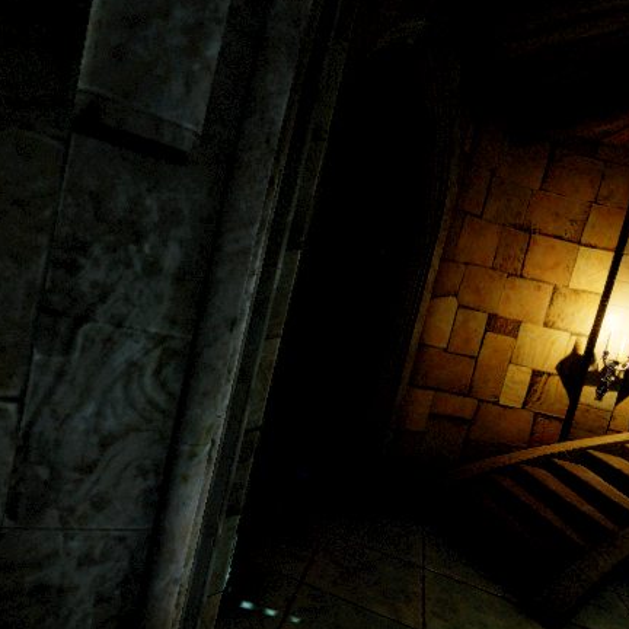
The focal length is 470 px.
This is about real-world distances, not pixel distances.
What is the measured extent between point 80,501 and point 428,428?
673 centimetres

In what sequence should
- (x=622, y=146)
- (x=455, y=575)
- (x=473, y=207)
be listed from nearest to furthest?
(x=455, y=575)
(x=473, y=207)
(x=622, y=146)

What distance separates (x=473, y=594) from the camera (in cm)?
478

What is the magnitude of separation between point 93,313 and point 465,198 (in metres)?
6.63

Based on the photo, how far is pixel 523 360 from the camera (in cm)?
730

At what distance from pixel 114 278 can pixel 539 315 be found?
24.7 feet

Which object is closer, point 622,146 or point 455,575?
point 455,575

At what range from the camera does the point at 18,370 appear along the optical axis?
654 millimetres

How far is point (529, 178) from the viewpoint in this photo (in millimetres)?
7059

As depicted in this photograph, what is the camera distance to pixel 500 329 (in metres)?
7.18

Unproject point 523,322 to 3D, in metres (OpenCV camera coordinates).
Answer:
(3.08, 0.14, 7.26)

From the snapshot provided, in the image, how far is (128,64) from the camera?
0.57m

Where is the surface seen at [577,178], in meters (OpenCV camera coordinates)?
(3.76, -1.94, 7.23)

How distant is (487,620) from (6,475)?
16.4 ft

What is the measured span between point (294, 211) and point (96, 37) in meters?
1.23

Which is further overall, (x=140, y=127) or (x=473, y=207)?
(x=473, y=207)

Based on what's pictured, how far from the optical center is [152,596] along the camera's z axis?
0.77m

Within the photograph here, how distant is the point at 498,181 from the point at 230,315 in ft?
22.8

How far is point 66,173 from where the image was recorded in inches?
25.8

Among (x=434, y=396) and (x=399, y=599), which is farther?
(x=434, y=396)

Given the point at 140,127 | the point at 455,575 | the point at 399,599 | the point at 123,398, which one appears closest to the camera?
the point at 140,127

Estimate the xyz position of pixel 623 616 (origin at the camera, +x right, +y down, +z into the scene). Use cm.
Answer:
(330, 326, 515)

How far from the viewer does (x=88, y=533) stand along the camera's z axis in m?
0.73
